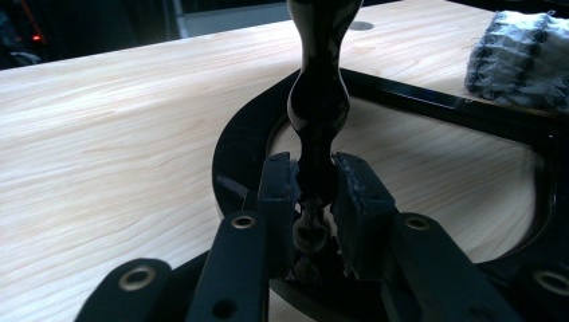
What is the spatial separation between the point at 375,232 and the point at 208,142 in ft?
0.63

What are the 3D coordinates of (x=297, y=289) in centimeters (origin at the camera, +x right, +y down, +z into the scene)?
(0.5, 4.9, 11.2)

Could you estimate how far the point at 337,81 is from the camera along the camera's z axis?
0.254 feet

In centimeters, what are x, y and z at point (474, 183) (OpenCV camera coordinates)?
(13.3, 1.5, 20.3)

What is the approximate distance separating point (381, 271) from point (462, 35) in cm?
47.4

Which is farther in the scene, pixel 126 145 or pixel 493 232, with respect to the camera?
pixel 126 145

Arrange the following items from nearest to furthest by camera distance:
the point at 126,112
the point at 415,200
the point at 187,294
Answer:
the point at 187,294, the point at 415,200, the point at 126,112

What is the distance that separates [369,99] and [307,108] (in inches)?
9.08

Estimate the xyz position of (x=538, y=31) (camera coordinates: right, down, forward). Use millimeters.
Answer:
(202, -103, 231)

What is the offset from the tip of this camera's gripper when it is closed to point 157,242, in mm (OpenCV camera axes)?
(-85, 41, 59)

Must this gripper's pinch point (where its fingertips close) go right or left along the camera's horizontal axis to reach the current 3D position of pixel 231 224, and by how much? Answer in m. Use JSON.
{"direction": "left", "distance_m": 0.022}

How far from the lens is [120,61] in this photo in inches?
14.82

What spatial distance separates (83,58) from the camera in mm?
385

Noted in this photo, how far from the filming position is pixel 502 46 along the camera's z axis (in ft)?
0.81

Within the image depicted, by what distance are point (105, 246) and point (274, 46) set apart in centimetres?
33.0

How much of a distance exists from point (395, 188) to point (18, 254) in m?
0.24

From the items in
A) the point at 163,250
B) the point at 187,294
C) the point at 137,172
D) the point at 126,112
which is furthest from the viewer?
the point at 126,112

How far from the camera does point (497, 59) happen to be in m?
0.25

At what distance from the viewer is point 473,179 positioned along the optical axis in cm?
20.6

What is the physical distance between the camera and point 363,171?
0.09 m

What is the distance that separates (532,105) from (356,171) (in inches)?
10.23

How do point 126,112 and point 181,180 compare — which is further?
point 126,112

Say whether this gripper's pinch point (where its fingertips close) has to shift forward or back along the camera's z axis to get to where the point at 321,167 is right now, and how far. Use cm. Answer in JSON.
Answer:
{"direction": "back", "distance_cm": 2.3}

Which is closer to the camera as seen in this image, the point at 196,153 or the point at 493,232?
the point at 493,232

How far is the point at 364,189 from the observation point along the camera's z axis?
0.08 m

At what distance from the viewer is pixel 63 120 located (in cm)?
27.3

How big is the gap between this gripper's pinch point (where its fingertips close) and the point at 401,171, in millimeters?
126
